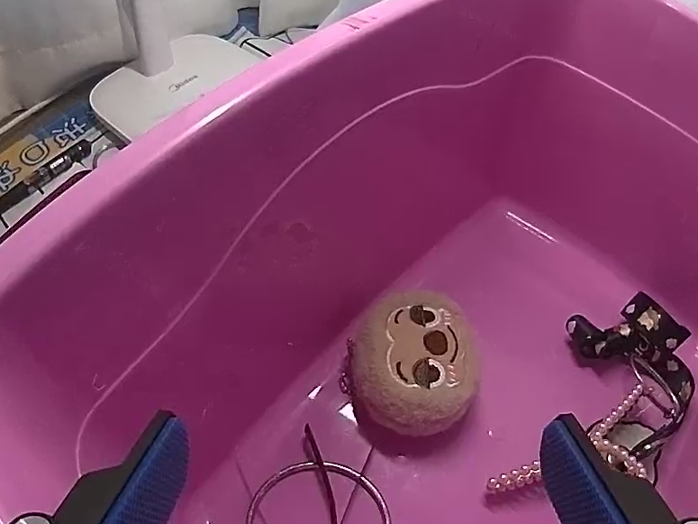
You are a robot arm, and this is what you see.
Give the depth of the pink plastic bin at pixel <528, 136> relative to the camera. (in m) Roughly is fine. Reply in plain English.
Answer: The estimated depth of the pink plastic bin at pixel <528, 136> from the camera is 0.33 m.
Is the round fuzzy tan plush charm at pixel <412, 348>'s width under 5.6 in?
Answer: Yes.
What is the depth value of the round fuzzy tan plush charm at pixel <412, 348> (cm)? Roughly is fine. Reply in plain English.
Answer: The camera sees the round fuzzy tan plush charm at pixel <412, 348> at a depth of 27 cm.
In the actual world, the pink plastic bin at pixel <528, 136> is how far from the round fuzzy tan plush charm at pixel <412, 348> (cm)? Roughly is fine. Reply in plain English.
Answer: The distance of the pink plastic bin at pixel <528, 136> from the round fuzzy tan plush charm at pixel <412, 348> is about 16 cm.
